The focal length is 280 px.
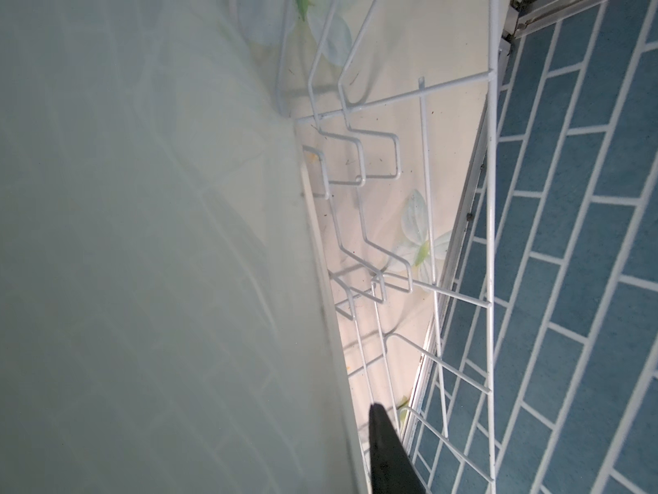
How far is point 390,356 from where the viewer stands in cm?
33.1

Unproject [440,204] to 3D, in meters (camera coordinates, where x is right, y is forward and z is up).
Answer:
(0.126, 0.310, 0.044)

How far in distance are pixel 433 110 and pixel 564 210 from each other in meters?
0.172

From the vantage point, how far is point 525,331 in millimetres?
309

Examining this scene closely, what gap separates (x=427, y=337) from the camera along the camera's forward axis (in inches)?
13.86

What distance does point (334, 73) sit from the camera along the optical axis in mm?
235

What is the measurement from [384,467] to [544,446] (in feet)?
1.074

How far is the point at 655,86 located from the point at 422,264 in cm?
24.6

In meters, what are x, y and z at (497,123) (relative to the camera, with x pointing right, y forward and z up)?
(0.229, 0.373, 0.155)

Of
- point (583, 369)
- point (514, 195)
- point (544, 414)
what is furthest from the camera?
point (514, 195)

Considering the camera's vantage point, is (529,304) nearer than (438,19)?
No

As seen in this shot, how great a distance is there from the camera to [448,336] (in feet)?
1.340

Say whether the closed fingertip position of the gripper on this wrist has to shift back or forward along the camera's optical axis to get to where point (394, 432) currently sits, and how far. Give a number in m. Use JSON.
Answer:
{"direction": "back", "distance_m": 0.018}

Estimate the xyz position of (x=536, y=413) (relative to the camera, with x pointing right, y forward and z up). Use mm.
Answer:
(228, 287, -170)

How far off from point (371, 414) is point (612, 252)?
0.299 meters

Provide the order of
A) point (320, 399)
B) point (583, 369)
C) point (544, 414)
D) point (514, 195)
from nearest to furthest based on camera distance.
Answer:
point (320, 399)
point (583, 369)
point (544, 414)
point (514, 195)

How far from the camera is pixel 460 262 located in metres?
0.405

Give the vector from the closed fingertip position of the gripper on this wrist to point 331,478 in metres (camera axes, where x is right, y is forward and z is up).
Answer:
(-0.002, 0.015, -0.032)

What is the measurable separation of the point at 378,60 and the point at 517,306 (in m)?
0.294

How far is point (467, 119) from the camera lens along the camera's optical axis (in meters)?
0.299

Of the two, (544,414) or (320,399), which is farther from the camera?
(544,414)

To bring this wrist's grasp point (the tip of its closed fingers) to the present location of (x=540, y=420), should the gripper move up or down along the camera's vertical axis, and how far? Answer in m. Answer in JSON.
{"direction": "down", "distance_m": 0.121}

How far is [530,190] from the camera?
0.323m

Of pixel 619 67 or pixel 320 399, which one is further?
pixel 619 67

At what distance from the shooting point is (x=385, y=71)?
251 mm

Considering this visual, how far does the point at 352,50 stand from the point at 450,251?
0.804ft

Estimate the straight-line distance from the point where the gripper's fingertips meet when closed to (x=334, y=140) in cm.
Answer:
20.8
